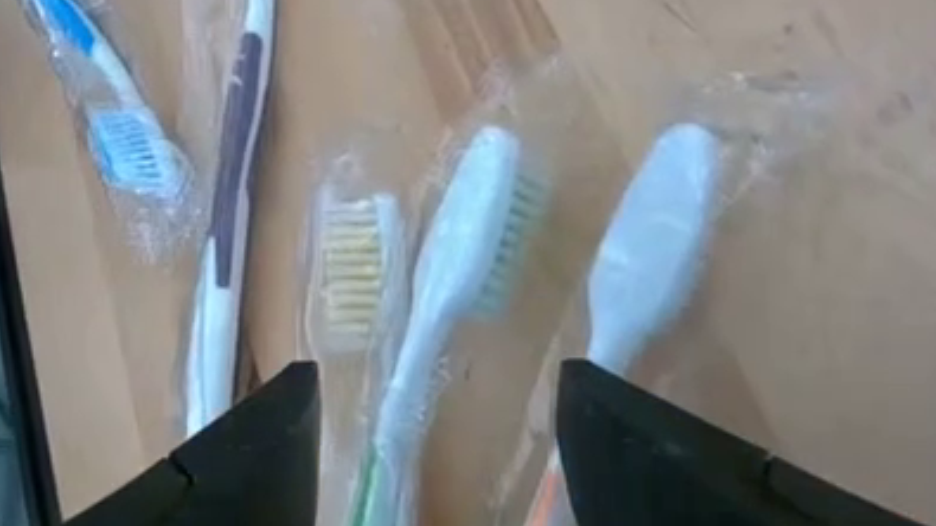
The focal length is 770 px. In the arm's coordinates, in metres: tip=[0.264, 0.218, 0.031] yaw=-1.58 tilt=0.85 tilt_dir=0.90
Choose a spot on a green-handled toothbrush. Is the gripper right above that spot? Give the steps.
Green-handled toothbrush: at (418, 363)
Going straight down, the gripper lands at: (549, 381)
Error right in the picture ≈ -0.010 m
Error up in the picture ≈ 0.003 m
Picture right, in the arm's axes = (cos(yaw), sin(yaw)) = (cos(-1.58), sin(-1.58)) = (-0.009, -1.000)
Picture up, in the arm's axes = (-sin(yaw), cos(yaw)) = (1.000, -0.009)
Move = error right · picture right + error up · picture up = -0.010 · (-0.009, -1.000) + 0.003 · (1.000, -0.009) = (0.003, 0.010) m
Target = tip + move = (0.264, 0.218) + (0.003, 0.010) = (0.267, 0.228) m
Length of the move = √(0.003² + 0.010²) = 0.010 m
Lined up (within 0.02 m)? 0.010 < 0.02, so yes
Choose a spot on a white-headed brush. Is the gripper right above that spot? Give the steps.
White-headed brush: at (631, 292)
Going straight down, the gripper lands at: (549, 381)
Error right in the picture ≈ 0.022 m
Error up in the picture ≈ 0.013 m
Picture right, in the arm's axes = (cos(yaw), sin(yaw)) = (cos(-1.58), sin(-1.58)) = (-0.009, -1.000)
Picture up, in the arm's axes = (-sin(yaw), cos(yaw)) = (1.000, -0.009)
Move = error right · picture right + error up · picture up = 0.022 · (-0.009, -1.000) + 0.013 · (1.000, -0.009) = (0.013, -0.022) m
Target = tip + move = (0.264, 0.218) + (0.013, -0.022) = (0.277, 0.196) m
Length of the move = √(0.013² + (-0.022)²) = 0.026 m
Lined up (within 0.02 m)? 0.026 ≥ 0.02, so no
